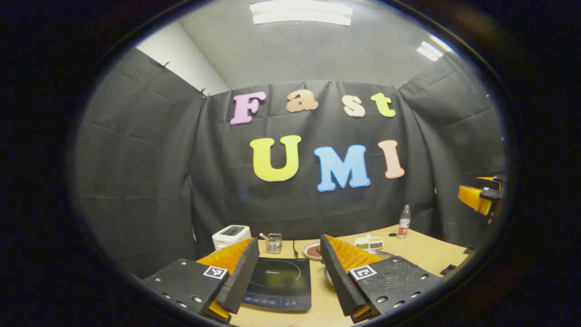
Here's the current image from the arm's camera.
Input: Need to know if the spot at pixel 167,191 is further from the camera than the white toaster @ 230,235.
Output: yes
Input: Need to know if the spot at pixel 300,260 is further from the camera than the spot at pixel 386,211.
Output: no
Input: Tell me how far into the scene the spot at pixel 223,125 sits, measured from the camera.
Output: 1033mm
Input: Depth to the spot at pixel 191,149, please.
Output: 968mm
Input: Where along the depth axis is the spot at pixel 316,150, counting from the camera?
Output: 957mm
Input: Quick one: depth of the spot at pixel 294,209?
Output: 906mm
